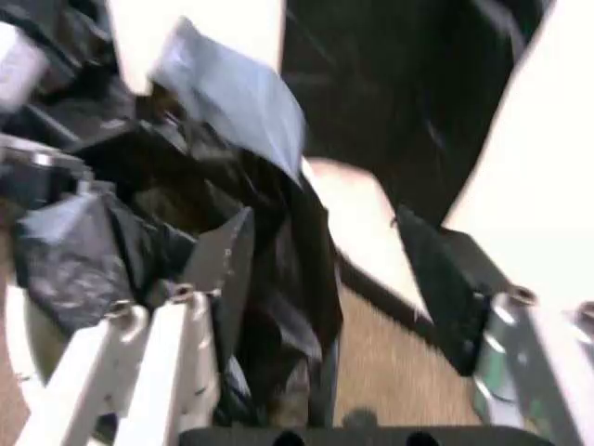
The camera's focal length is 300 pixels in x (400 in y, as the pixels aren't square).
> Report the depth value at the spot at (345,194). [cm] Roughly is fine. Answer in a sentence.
The range from the camera to the spot at (345,194) is 55 centimeters.
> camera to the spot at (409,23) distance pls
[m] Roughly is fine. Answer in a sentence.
The distance between the lens and the spot at (409,23) is 0.36 meters.
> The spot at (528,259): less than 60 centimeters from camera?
Yes
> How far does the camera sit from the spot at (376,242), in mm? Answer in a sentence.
Relative to the camera, the spot at (376,242) sits at a depth of 560 millimeters.
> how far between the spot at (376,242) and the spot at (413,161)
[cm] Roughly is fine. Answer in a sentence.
A straight line from the spot at (376,242) to the spot at (413,161) would be 17 centimeters long.
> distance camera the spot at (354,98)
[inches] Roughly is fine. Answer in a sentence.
From the viewpoint of this photo, the spot at (354,98) is 17 inches away.
